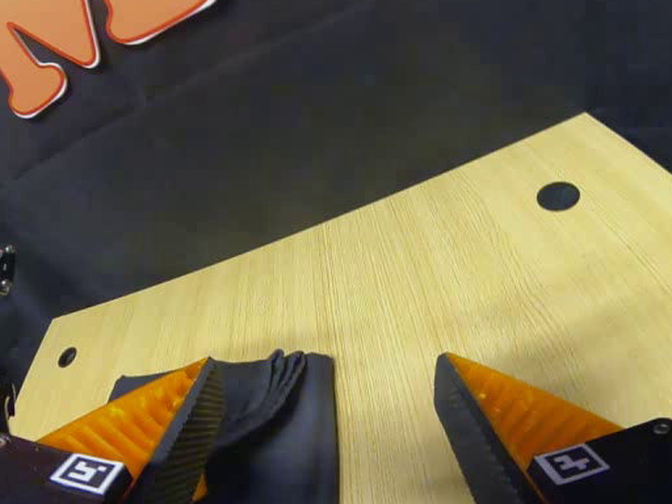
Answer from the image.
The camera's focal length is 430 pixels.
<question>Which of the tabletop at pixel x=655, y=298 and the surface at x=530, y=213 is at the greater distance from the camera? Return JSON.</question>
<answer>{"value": "surface at x=530, y=213"}</answer>
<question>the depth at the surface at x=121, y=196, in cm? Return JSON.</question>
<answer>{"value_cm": 56.8}</answer>
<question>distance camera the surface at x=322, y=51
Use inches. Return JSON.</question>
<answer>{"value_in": 16.7}</answer>
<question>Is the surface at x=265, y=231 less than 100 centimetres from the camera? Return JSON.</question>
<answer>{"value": true}</answer>
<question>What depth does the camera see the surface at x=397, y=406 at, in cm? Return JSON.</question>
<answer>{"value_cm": 37.2}</answer>
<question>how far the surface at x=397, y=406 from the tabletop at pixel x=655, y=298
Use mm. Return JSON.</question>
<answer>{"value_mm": 271}</answer>
